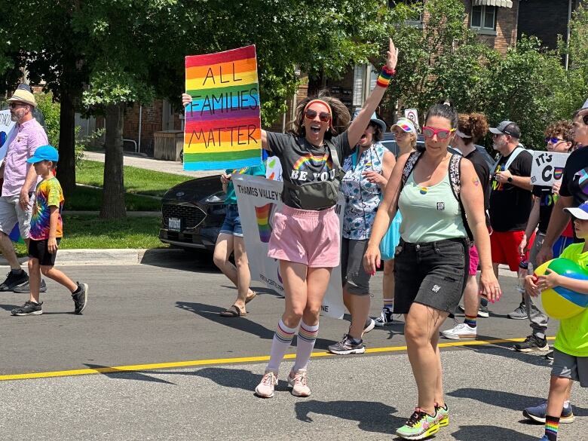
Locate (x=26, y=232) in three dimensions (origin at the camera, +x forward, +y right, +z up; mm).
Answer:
(9250, -2753, -124)

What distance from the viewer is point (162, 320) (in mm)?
8461

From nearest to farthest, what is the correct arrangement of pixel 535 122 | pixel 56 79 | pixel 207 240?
1. pixel 207 240
2. pixel 56 79
3. pixel 535 122

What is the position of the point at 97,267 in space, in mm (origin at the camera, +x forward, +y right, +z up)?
(11594, -2536, -613)

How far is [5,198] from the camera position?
9.69 metres

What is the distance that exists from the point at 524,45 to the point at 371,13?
10972mm

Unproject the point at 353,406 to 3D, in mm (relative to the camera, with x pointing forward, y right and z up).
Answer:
(5848, 385, -1213)

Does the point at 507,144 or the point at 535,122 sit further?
the point at 535,122

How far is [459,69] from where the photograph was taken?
1001 inches

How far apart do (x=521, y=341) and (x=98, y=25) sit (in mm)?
7709

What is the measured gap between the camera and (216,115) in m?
6.73

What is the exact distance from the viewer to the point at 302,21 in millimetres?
14477

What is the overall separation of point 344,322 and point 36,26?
25.6 ft

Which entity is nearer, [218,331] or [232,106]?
[232,106]

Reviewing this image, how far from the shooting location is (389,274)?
8.92 metres

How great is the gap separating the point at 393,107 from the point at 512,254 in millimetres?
18642

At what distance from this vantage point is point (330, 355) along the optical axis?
289 inches

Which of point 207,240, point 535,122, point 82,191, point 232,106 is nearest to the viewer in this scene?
point 232,106

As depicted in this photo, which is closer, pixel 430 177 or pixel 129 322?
pixel 430 177

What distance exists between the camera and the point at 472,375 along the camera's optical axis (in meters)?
6.87

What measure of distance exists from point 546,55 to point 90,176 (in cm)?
1538

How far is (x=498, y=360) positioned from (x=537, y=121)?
19.8 metres

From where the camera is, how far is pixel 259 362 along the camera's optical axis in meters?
6.94
